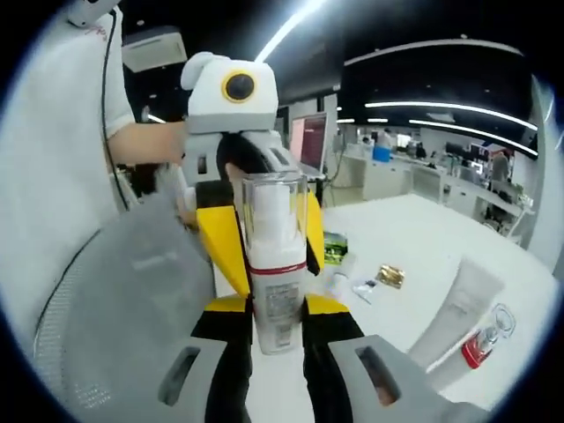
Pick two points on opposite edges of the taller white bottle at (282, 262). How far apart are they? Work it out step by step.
True size ≈ 2.6 cm
Endpoints: (249, 264), (305, 262)
Apparent size = sqrt((305 - 249)^2 + (264 - 262)^2) = 56 px
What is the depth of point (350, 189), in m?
3.460
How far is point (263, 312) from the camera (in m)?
0.088
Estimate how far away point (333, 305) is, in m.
0.089
